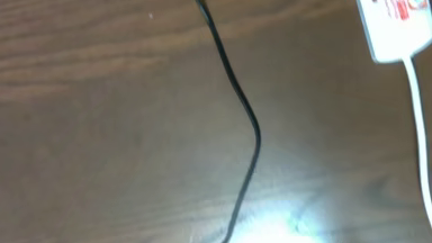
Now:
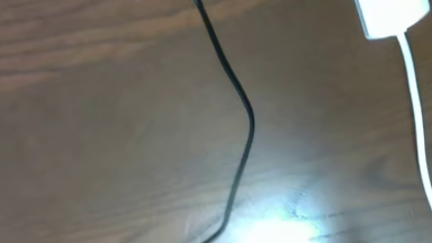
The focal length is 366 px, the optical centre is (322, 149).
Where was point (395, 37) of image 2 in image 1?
[401, 61]
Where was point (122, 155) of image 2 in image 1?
[129, 168]
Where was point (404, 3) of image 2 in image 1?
[410, 29]
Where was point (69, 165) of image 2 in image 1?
[76, 176]
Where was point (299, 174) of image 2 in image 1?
[303, 191]
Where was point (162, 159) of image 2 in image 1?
[169, 172]
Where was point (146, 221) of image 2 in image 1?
[151, 232]
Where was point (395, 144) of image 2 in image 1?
[398, 164]
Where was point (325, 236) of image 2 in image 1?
out of view
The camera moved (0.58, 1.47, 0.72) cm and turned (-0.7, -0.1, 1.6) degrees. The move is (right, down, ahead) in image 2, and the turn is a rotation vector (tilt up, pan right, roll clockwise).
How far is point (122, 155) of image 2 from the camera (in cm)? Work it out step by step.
In image 1: (129, 168)
Lens distortion: small
Corrected for the turn = (129, 168) rotated by (0.7, 0.1, -1.6) degrees = (130, 169)
Parallax in y = 169 - 155 = 14 px
Pixels from centre = 169 - 149 = 20 px
Depth = (focal length * move down - pixels from centre * move ahead) / parallax = (366 * 1.47 - 20 * 0.72) / 14 = (538.02 - 14.4) / 14 = 523.62 / 14 = 37.4 cm
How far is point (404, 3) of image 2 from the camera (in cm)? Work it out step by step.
In image 1: (410, 29)
Lens distortion: small
Corrected for the turn = (410, 29) rotated by (0.7, 0.1, -1.6) degrees = (408, 22)
Parallax in y = 22 - 3 = 19 px
Pixels from centre = 22 - 149 = -127 px
Depth = (focal length * move down - pixels from centre * move ahead) / parallax = (366 * 1.47 - (-127) * 0.72) / 19 = (538.02 - (-91.44)) / 19 = 629.46 / 19 = 33.1 cm
